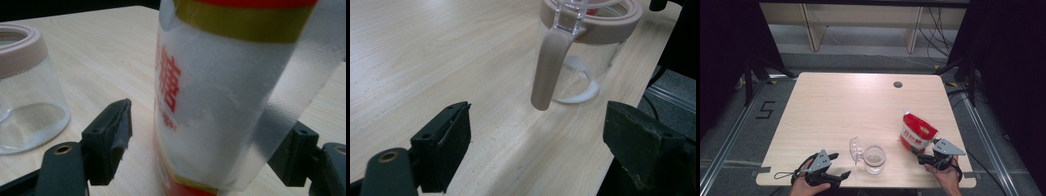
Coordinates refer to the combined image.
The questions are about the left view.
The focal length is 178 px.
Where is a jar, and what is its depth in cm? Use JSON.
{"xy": [24, 86], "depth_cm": 13.6}
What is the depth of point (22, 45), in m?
0.127
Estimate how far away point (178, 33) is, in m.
0.060
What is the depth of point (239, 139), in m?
0.064
